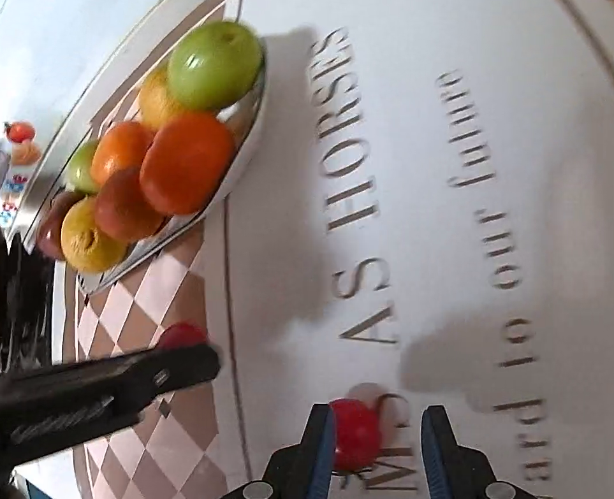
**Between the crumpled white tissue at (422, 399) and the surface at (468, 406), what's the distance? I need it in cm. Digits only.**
Crumpled white tissue not found.

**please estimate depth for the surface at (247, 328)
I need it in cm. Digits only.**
21.3

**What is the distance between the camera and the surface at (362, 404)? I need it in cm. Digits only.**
14.9

